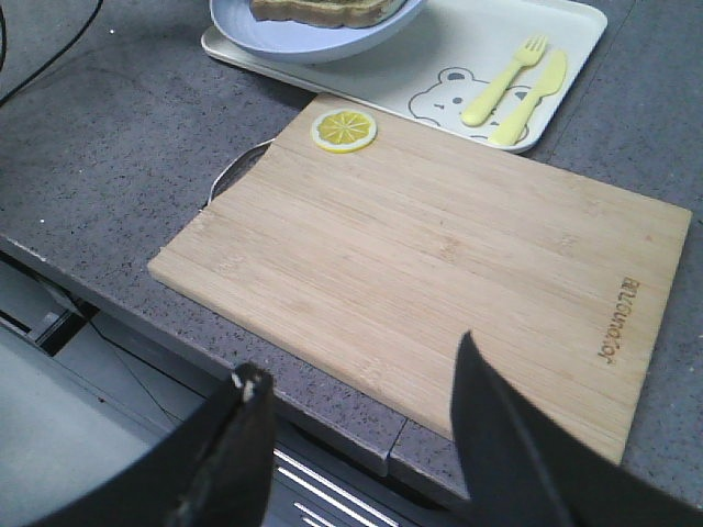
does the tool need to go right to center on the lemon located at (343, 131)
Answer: no
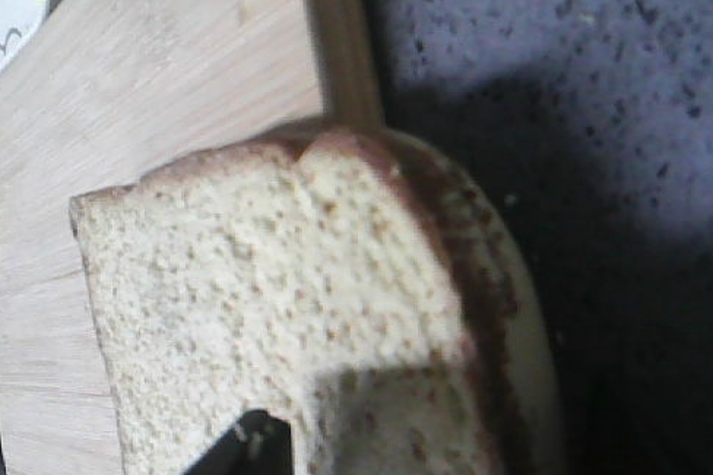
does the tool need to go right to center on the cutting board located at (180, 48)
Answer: no
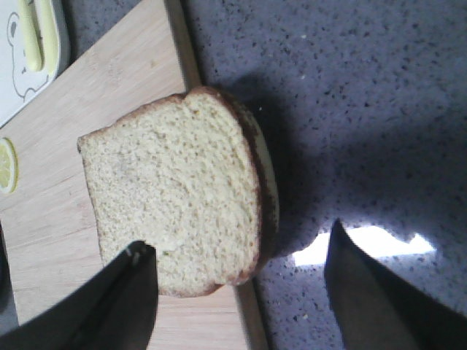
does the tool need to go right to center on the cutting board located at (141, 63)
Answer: no
